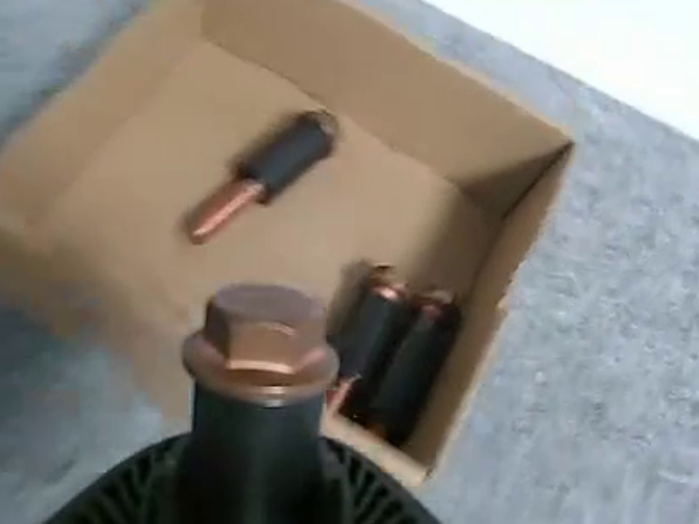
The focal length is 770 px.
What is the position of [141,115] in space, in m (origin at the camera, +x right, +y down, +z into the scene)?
(-0.083, -0.058, 0.307)

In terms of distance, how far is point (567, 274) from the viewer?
1.092 ft

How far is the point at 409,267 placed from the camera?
30.8cm

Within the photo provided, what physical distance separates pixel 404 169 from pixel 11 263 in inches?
6.62

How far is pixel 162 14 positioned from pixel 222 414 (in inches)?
8.39

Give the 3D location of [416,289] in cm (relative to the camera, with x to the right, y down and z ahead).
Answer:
(2.6, 1.1, 30.3)

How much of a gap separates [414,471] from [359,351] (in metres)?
0.063

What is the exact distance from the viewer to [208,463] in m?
0.105

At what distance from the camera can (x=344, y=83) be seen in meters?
0.323

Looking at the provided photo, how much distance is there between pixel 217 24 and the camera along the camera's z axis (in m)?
0.328

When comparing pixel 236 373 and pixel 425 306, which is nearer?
pixel 236 373

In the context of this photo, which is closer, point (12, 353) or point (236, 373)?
point (236, 373)

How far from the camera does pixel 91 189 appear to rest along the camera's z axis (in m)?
0.282

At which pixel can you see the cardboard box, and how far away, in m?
[392,59], 0.307 m

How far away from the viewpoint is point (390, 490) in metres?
0.110

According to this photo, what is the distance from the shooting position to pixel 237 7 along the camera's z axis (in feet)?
1.041

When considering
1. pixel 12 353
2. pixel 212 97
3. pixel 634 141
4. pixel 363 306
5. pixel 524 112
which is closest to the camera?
pixel 12 353

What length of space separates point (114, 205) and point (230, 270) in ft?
0.162
